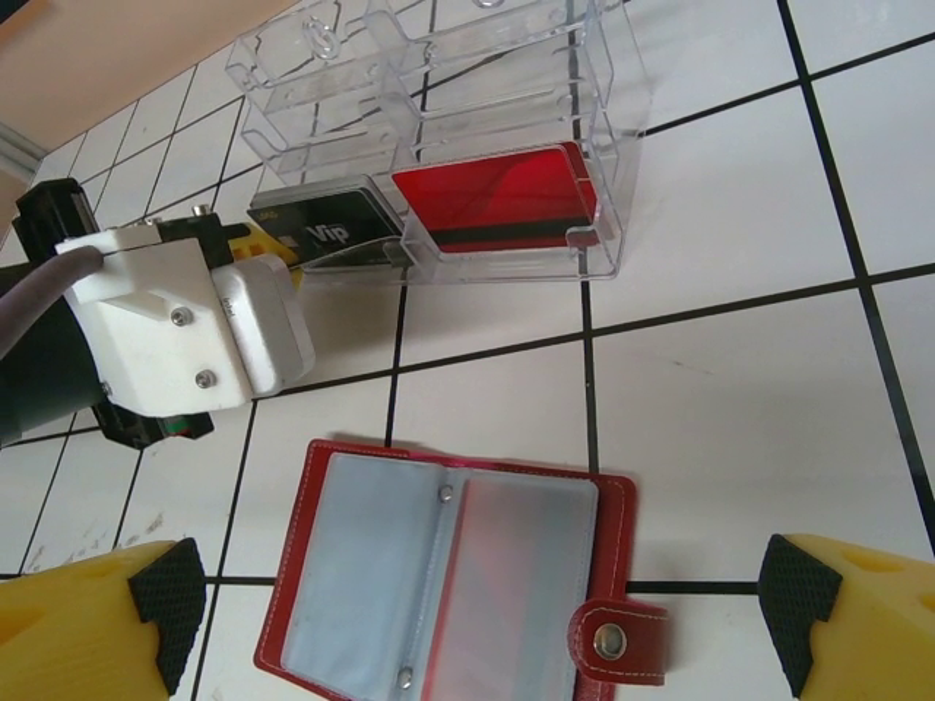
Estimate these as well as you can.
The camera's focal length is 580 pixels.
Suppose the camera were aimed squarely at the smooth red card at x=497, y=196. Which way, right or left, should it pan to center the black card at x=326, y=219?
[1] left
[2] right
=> [1] left
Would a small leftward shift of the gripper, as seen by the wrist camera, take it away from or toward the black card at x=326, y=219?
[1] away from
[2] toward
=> [2] toward
